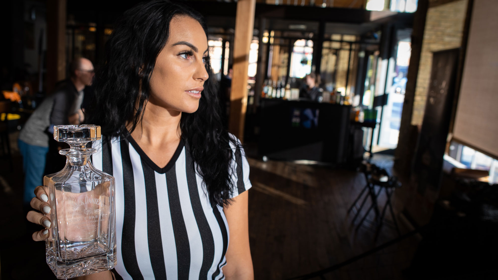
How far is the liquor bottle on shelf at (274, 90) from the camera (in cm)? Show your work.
Edges: (275, 81), (273, 97)
Physical size ≈ 31.8 cm
Size in the image = √((275 − 273)² + (97 − 81)²) = 16 px
Focal length ≈ 350 px
Depth = focal length × physical size / size in the image = 350 × 31.8 / 16 = 695.6 cm
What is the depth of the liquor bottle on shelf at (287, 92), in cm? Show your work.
Edges: (287, 83), (287, 99)
Physical size ≈ 30.8 cm
Size in the image = 99 − 83 = 16 px
Depth = focal length × physical size / size in the image = 350 × 30.8 / 16 = 673.8 cm
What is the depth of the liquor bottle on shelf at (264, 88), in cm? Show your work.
Edges: (265, 79), (265, 97)
Physical size ≈ 34.1 cm
Size in the image = 97 − 79 = 18 px
Depth = focal length × physical size / size in the image = 350 × 34.1 / 18 = 663.1 cm
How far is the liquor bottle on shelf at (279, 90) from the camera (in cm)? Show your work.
Edges: (279, 80), (279, 98)
Physical size ≈ 34.2 cm
Size in the image = 98 − 80 = 18 px
Depth = focal length × physical size / size in the image = 350 × 34.2 / 18 = 665.0 cm
